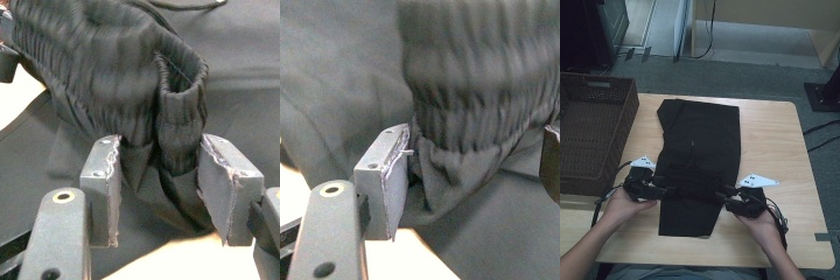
Which object, the spot at pixel (336, 155) or the bunched waistband seen at (495, 86), has more distance to the camera?
Answer:
the spot at pixel (336, 155)
Which has more distance from the camera: the spot at pixel (328, 176) or the spot at pixel (536, 150)?
Answer:
the spot at pixel (536, 150)
What's the depth of the spot at pixel (301, 106) in this frame?
Answer:
16.1 cm
